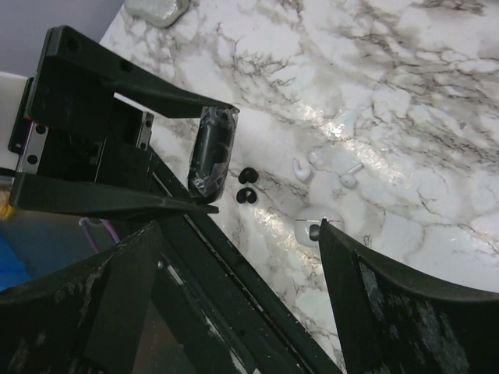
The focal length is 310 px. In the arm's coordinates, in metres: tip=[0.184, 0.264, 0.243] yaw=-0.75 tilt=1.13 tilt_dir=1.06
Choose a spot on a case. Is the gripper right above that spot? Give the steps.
Case: at (212, 162)
Going straight down, the gripper lands at: (337, 239)
Gap right in the image ~ -0.034 m
Gap up in the image ~ 0.045 m
Image right, in the arm's axes = (cos(yaw), sin(yaw)) = (cos(-0.75), sin(-0.75)) = (0.732, -0.682)
Image up, in the arm's axes = (-sin(yaw), cos(yaw)) = (0.682, 0.732)
Move = gap right * image right + gap up * image up = -0.034 * (0.732, -0.682) + 0.045 * (0.682, 0.732) = (0.006, 0.056) m
Target = tip + move = (0.184, 0.264) + (0.006, 0.056) = (0.190, 0.320) m
Length of the move = sqrt(0.006**2 + 0.056**2) = 0.056 m
Lined up (within 0.02 m)? 0.056 >= 0.02, so no
